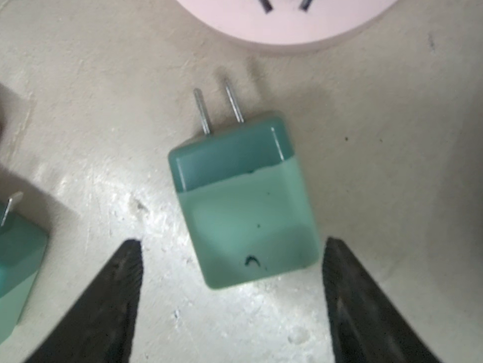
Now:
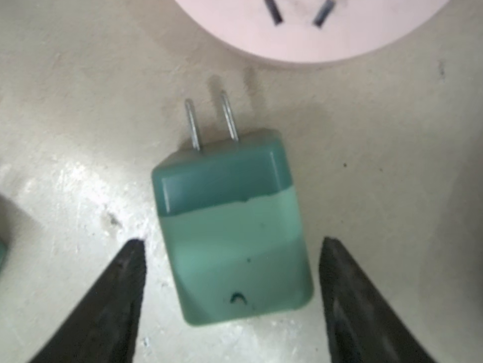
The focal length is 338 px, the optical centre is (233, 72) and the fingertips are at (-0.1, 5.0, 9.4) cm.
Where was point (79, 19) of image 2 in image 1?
[96, 28]
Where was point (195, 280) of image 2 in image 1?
[213, 247]
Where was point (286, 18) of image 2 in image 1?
[275, 6]
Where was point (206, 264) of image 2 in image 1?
[221, 232]
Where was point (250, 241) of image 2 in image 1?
[259, 209]
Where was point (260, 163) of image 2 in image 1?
[263, 138]
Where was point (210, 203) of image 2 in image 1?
[221, 177]
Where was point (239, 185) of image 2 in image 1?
[245, 159]
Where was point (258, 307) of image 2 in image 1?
[271, 268]
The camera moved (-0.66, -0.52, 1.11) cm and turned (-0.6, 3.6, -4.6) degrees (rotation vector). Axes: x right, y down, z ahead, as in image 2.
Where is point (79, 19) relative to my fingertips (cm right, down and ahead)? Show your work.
In image 1: (96, 28)
Lens distortion: small
Corrected for the turn = (96, 28) rotated by (0.6, -3.6, 4.6) degrees = (75, 11)
Shift in y = 11 - 19 = -8 px, too small to triangulate
Depth ≈ 12.9 cm
Right of the camera = (x - centre x) * depth / focal length = (79 - 233) * 12.9 / 338 = -5.9 cm
Down from the camera = (y - centre y) * depth / focal length = (19 - 72) * 12.9 / 338 = -2.0 cm
From the fingertips = (right, down, depth) - fingertips = (-5.9, -2.0, 12.9) - (-0.1, 5.0, 9.4) = (-5.8, -7.0, 3.5) cm
Between the fingers? no
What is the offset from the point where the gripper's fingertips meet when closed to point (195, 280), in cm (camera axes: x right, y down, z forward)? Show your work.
In image 1: (213, 247)
Lens distortion: small
Corrected for the turn = (213, 247) rotated by (0.6, -3.6, 4.6) degrees = (178, 241)
Shift in y = 241 - 280 = -39 px
Pixels from centre = 241 - 72 = 169 px
Depth = (focal length * move down - pixels from centre * move ahead) / shift = (338 * (-0.52) - 169 * 1.11) / (-39) = (-175.76 - 187.59) / (-39) = -363.35 / (-39) = 9.3 cm
Right of the camera ≈ -1.1 cm
Down from the camera ≈ 5.4 cm
From the fingertips = (right, down, depth) - fingertips = (-1.1, 5.4, 9.3) - (-0.1, 5.0, 9.4) = (-1.0, 0.4, -0.1) cm
Between the fingers? yes
